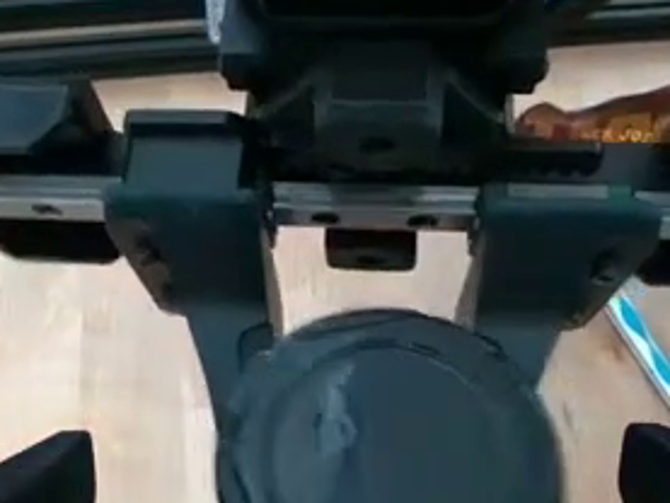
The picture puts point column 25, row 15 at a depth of 0.49 meters.
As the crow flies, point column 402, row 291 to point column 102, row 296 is 0.15 meters.
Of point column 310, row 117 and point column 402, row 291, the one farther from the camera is point column 402, row 291.
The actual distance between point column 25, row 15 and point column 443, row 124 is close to 0.43 meters.
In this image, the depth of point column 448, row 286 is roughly 0.40 meters.
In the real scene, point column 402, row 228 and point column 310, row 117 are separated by 0.03 meters, point to point.
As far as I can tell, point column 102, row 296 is 0.38 meters from the camera.
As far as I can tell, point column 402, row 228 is 0.17 meters from the camera.
